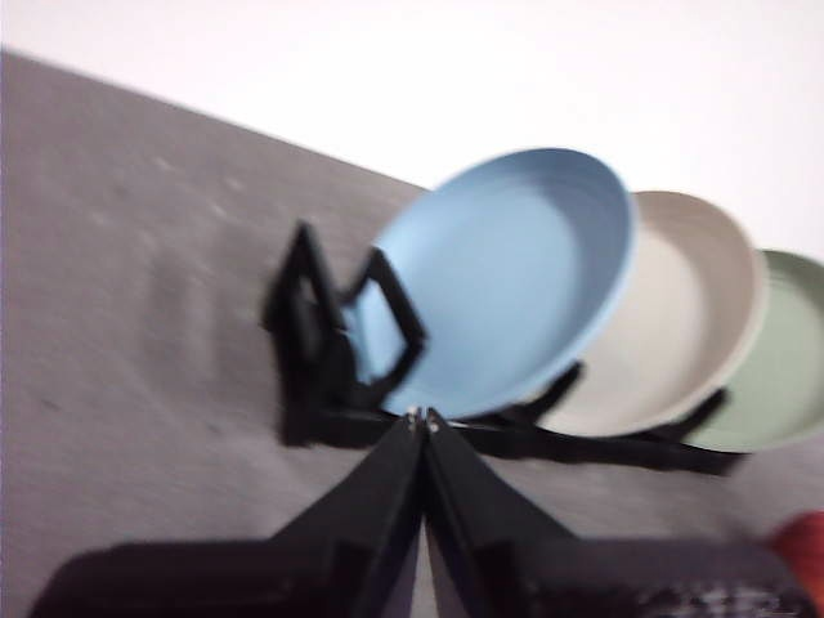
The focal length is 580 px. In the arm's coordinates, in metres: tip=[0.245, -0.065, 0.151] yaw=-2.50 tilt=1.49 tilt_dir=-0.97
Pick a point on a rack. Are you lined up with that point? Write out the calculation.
Rack: at (316, 349)
Going straight down, the gripper lands: below the picture
Error right in the picture ≈ -0.020 m
Error up in the picture ≈ 0.155 m
Picture right, in the arm's axes = (cos(yaw), sin(yaw)) = (cos(-2.50), sin(-2.50)) = (-0.801, -0.598)
Picture up, in the arm's axes = (-sin(yaw), cos(yaw)) = (0.598, -0.801)
Move = error right × picture right + error up × picture up = -0.020 × (-0.801, -0.598) + 0.155 × (0.598, -0.801) = (0.109, -0.112) m
New position = tip + move = (0.245, -0.065) + (0.109, -0.112) = (0.354, -0.177) m
Distance to move = √(0.109² + (-0.112)²) = 0.156 m
Lined up (within 0.02 m)? 0.156 ≥ 0.02, so no
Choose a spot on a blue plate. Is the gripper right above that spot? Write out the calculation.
Blue plate: at (502, 276)
Going straight down, the gripper lands: below the picture
Error right in the picture ≈ 0.075 m
Error up in the picture ≈ 0.245 m
Picture right, in the arm's axes = (cos(yaw), sin(yaw)) = (cos(-2.50), sin(-2.50)) = (-0.801, -0.598)
Picture up, in the arm's axes = (-sin(yaw), cos(yaw)) = (0.598, -0.801)
Move = error right × picture right + error up × picture up = 0.075 × (-0.801, -0.598) + 0.245 × (0.598, -0.801) = (0.086, -0.241) m
New position = tip + move = (0.245, -0.065) + (0.086, -0.241) = (0.331, -0.306) m
Distance to move = √(0.086² + (-0.241)²) = 0.256 m
Lined up (within 0.02 m)? 0.256 ≥ 0.02, so no
